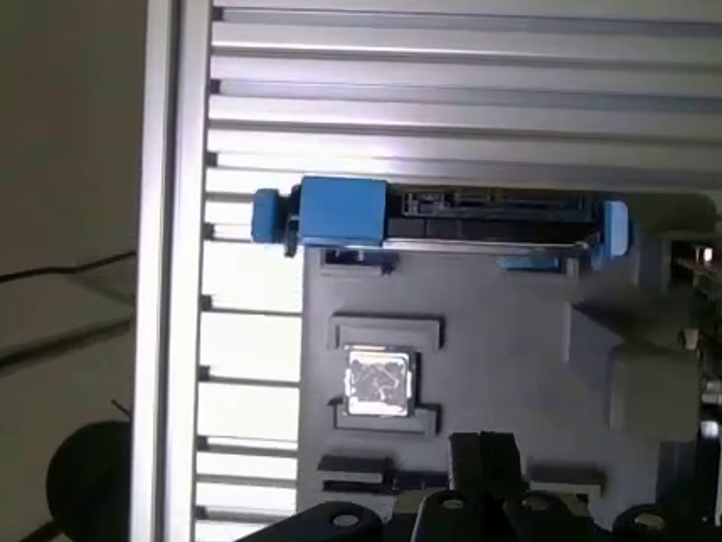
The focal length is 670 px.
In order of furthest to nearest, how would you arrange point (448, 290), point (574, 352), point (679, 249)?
point (448, 290) → point (574, 352) → point (679, 249)

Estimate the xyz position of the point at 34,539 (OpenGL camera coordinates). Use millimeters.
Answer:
(-501, -414, -1082)

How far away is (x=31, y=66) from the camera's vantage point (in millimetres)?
1263

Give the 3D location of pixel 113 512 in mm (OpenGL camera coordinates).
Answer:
(-455, -447, -1286)

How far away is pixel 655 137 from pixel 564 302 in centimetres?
10.1

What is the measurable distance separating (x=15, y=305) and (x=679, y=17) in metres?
1.276

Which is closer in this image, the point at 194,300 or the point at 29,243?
the point at 194,300

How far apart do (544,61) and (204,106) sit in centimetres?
18.7

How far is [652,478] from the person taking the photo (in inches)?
13.39

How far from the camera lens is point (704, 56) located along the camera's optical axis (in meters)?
0.332

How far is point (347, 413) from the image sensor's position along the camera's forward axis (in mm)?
352

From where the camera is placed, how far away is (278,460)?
1.240 ft

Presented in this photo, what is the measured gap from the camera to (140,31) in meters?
1.225

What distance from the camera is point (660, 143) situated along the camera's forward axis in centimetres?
33.8

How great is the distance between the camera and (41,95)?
1264mm

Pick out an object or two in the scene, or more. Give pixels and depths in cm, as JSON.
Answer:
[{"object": "ram", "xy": [376, 468], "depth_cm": 34.6}]

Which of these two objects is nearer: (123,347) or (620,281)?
(620,281)

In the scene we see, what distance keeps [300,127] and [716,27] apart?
0.228m
